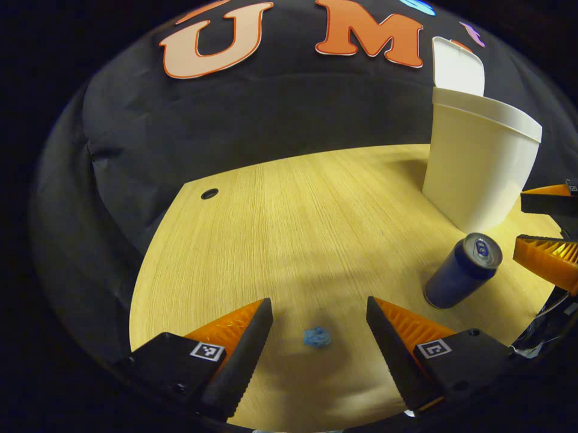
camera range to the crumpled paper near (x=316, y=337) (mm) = 166
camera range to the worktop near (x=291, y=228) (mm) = 311
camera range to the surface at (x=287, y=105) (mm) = 413
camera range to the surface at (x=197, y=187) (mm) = 498
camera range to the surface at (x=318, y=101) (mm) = 411
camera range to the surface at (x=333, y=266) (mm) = 243
